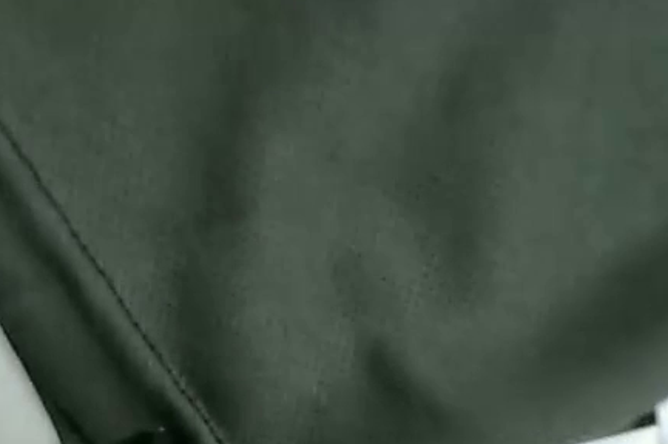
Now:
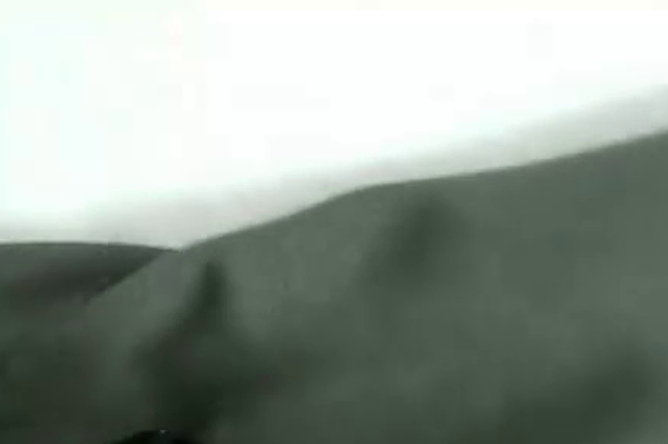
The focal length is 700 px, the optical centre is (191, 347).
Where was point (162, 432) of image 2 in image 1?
moved
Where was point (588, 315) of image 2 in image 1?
out of view
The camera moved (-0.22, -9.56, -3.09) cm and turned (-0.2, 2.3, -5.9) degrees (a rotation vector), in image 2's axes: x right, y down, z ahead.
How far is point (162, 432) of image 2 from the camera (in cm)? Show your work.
Match in image 1: it moved, so can't triangulate
Depth by eye ≈ 13.5 cm
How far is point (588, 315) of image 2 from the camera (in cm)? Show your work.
Match in image 1: out of view, so can't triangulate
Depth by eye ≈ 13.0 cm
